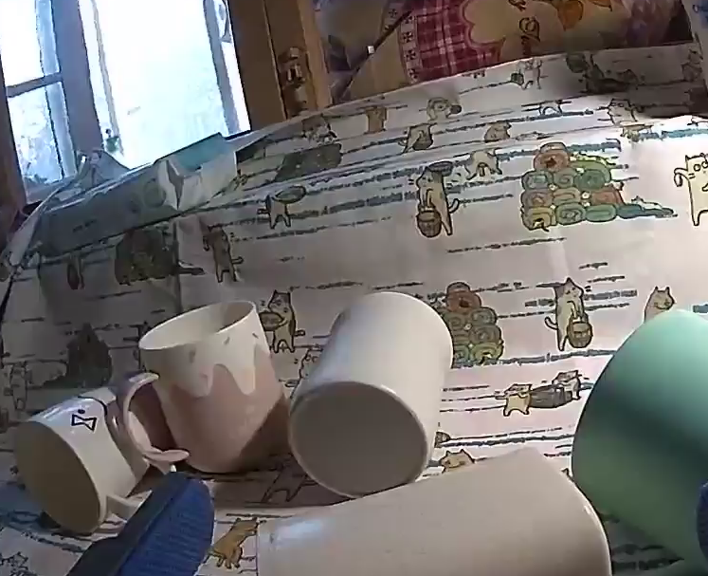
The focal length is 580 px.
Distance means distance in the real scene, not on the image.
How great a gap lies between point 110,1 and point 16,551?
1.96 metres

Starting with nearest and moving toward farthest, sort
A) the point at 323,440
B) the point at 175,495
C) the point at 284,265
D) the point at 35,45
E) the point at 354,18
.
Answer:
the point at 175,495 → the point at 323,440 → the point at 284,265 → the point at 354,18 → the point at 35,45

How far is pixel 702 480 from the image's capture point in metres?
0.15

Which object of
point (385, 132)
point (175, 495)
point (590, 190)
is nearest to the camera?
point (175, 495)

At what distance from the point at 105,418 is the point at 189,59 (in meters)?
1.87

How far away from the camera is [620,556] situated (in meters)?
0.20

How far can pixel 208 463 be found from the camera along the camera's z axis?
351mm

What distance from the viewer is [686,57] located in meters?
0.46

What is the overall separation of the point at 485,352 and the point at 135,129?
6.114ft

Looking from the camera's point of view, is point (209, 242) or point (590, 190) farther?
point (209, 242)

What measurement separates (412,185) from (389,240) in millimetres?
46

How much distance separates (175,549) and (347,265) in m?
0.37

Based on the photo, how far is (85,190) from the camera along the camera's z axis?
2.014 feet

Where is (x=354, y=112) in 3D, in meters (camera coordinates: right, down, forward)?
(-0.004, -0.179, 0.580)

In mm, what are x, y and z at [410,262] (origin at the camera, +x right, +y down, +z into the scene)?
(43, -19, 440)

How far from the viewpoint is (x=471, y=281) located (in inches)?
16.74

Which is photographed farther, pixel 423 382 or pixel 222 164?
pixel 222 164

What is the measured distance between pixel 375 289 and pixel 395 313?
113mm

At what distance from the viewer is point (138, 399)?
346 millimetres

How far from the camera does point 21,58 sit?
4.236 feet

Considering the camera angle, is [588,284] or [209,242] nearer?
[588,284]

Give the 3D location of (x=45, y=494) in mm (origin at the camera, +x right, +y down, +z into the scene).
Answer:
(-207, 128, 324)

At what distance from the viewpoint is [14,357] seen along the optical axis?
0.59 m
